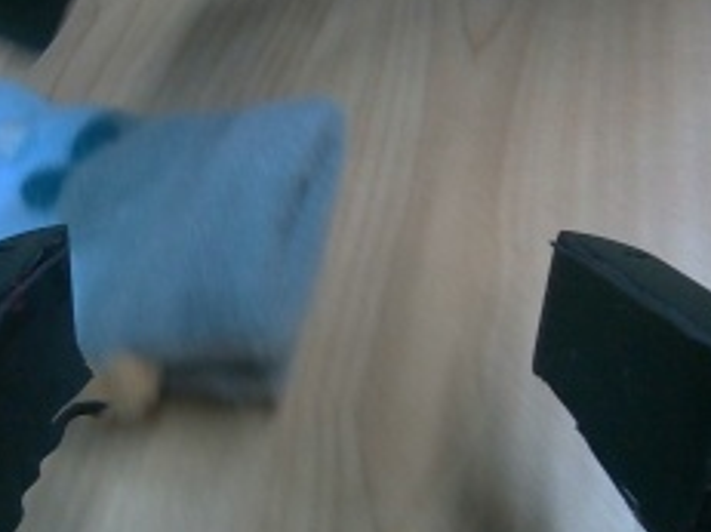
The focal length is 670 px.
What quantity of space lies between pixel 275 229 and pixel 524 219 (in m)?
0.056

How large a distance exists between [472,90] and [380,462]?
3.93 inches

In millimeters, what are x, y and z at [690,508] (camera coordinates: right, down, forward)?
(34, 25, 76)

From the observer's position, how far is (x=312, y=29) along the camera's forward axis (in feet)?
0.654

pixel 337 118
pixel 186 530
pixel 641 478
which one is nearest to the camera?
pixel 641 478

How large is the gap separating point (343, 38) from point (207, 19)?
0.047 m

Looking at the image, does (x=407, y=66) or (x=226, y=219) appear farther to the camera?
(x=407, y=66)

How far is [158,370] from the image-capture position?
0.137m

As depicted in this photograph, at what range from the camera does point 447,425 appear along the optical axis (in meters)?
0.131

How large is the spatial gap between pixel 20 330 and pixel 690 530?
0.254 ft

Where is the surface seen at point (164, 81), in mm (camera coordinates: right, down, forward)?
(-57, -56, 194)

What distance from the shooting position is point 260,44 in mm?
198

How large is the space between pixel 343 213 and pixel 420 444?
57 mm

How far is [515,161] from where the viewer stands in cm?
16.4

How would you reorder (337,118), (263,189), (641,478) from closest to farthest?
(641,478), (263,189), (337,118)

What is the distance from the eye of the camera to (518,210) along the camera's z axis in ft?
0.513

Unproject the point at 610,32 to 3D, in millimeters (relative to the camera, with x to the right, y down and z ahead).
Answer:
(65, -61, 184)

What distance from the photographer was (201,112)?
7.30 inches

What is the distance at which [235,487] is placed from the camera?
0.127 m

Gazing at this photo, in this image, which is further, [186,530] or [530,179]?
[530,179]

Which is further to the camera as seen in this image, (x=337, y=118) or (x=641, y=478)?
(x=337, y=118)

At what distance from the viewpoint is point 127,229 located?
0.462ft

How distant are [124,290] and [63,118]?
0.063m
